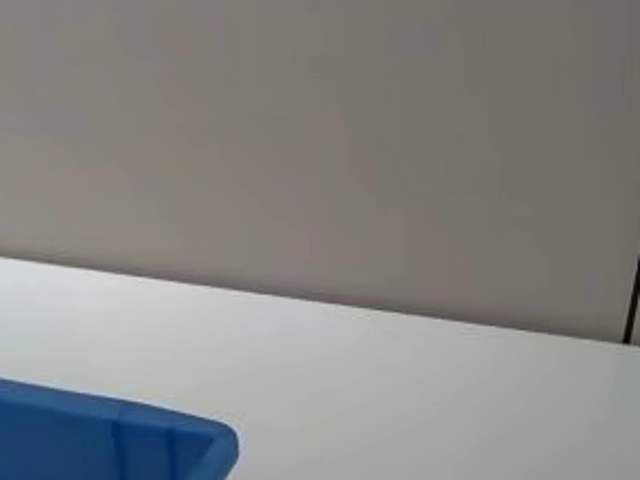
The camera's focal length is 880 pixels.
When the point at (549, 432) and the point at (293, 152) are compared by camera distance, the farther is the point at (293, 152).
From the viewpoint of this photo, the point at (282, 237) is 592 mm away.
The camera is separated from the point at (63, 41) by 578 mm.
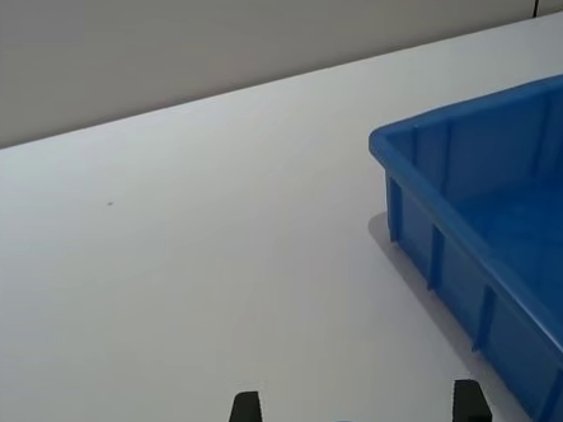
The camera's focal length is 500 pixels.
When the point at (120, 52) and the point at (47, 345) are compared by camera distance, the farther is the point at (120, 52).
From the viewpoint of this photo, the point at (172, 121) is 460 mm away.
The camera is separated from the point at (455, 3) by 536 mm.
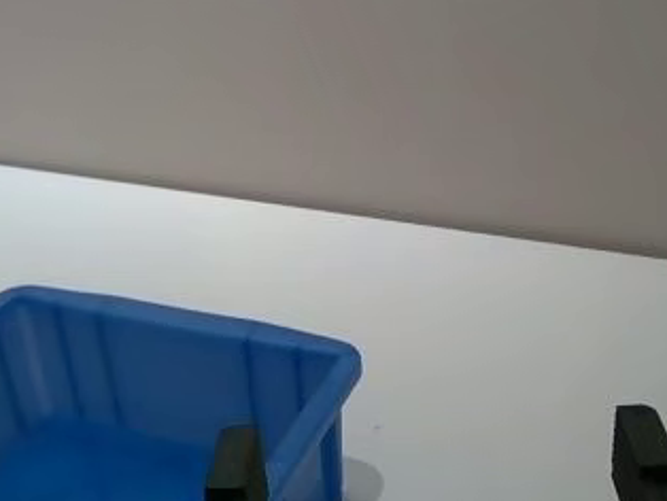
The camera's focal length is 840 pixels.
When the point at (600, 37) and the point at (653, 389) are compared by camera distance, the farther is the point at (600, 37).
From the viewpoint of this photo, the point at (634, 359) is 446 mm away.
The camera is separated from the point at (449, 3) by 524 mm.
